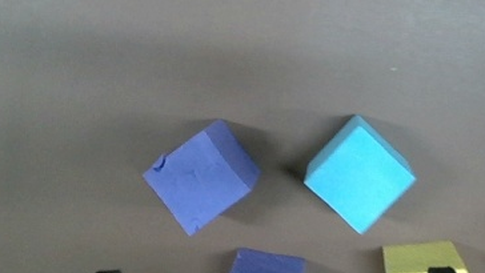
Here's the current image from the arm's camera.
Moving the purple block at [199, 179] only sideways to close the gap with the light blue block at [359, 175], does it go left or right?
right
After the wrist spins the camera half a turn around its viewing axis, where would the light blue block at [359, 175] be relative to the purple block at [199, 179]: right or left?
left
